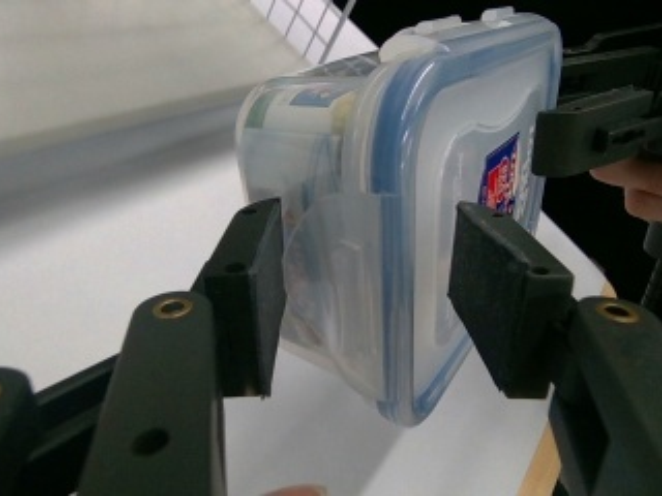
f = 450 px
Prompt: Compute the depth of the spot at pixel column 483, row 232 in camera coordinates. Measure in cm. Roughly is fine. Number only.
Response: 9

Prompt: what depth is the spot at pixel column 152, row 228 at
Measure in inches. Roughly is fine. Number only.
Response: 10

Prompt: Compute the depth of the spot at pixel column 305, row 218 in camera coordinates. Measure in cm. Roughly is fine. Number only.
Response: 12

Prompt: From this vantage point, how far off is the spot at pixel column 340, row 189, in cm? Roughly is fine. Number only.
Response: 11

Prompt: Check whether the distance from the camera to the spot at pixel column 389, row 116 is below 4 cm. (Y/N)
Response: N

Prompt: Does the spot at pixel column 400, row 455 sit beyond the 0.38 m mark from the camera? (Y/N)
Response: N

